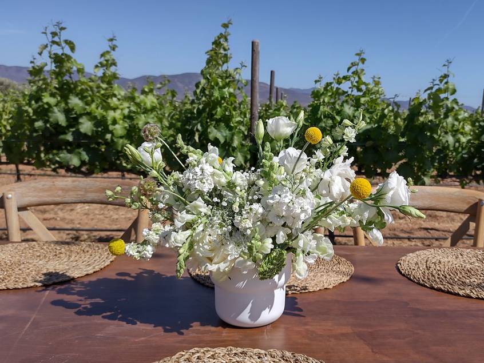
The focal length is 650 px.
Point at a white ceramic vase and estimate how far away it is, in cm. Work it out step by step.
Position in the image: (252, 297)
Opposite edges: (215, 308), (285, 286)
Span in pixels = √((285 - 215)² + (308 - 286)²) = 73 px
Physical span ≈ 12.9 cm
Depth = focal length × physical span / span in pixels = 650 × 12.9 / 73 = 114.9 cm
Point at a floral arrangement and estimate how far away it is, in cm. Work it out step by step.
Position in the image: (257, 201)
Opposite edges: (111, 199), (408, 190)
Span in pixels = √((408 - 111)² + (199 - 190)²) = 297 px
Physical span ≈ 48.9 cm
Depth = focal length × physical span / span in pixels = 650 × 48.9 / 297 = 107.0 cm
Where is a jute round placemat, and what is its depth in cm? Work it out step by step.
Position in the image: (308, 283)
Opposite edges: (190, 276), (354, 271)
Span in pixels = √((354 - 190)² + (276 - 271)²) = 164 px
Physical span ≈ 35.3 cm
Depth = focal length × physical span / span in pixels = 650 × 35.3 / 164 = 139.9 cm
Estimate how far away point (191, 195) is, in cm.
108.5
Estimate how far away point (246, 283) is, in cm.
110.8
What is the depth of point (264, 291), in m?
1.131
